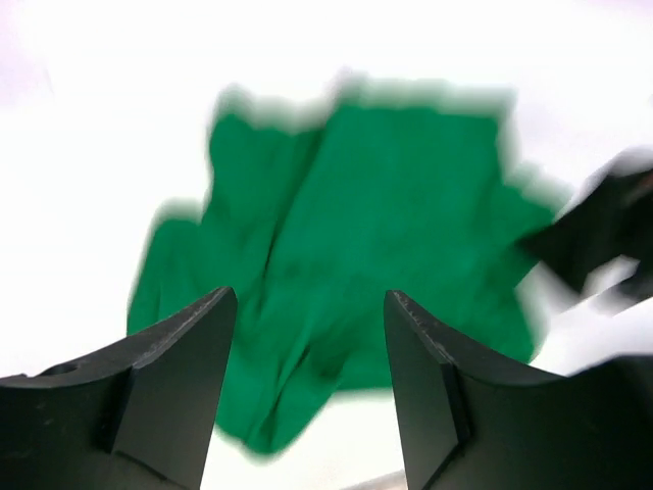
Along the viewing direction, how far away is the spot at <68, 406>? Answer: Around 5.5cm.
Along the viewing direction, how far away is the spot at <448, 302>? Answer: Around 43.7cm.
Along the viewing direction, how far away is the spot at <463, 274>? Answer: Around 44.8cm.
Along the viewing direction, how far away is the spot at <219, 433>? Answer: Around 38.2cm.
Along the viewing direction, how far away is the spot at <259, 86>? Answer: Around 44.9cm.
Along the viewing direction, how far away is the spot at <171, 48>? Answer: Around 43.2cm.
